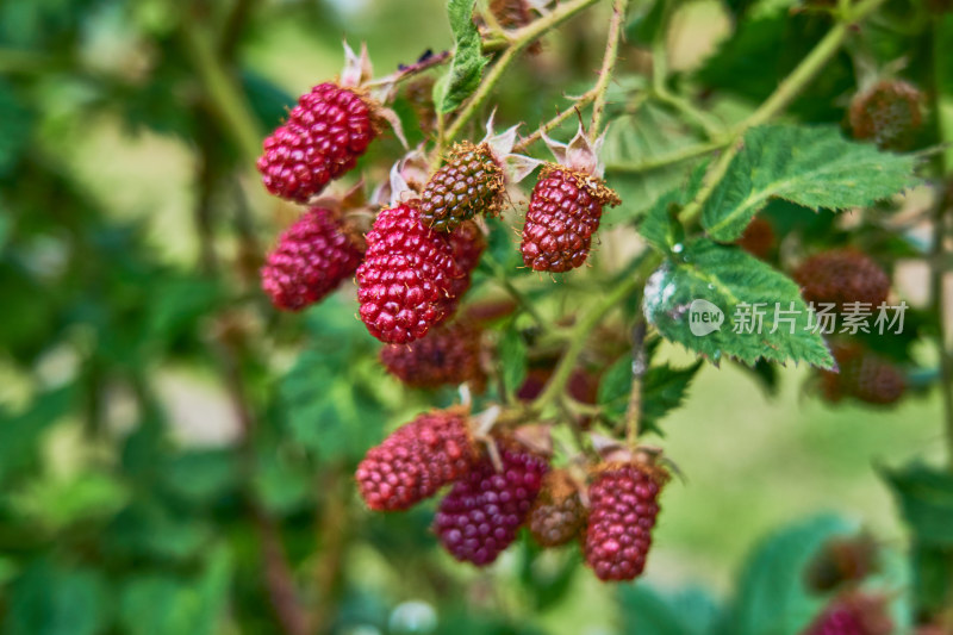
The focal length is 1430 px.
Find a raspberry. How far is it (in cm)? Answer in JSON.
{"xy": [405, 276], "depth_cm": 26.8}
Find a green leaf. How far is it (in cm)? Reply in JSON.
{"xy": [802, 175], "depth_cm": 29.9}
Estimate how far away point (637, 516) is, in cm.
29.2
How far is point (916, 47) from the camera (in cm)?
35.7
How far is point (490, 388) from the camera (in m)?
0.337
